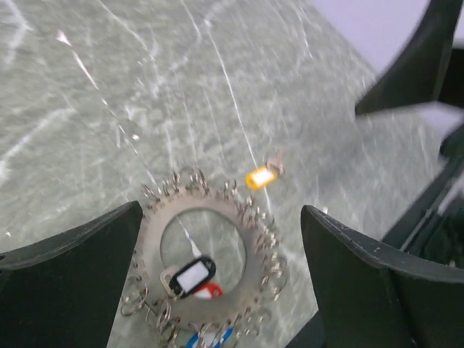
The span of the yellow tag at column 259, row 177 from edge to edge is 2.2cm.
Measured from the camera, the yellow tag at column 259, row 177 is 34.4cm away.
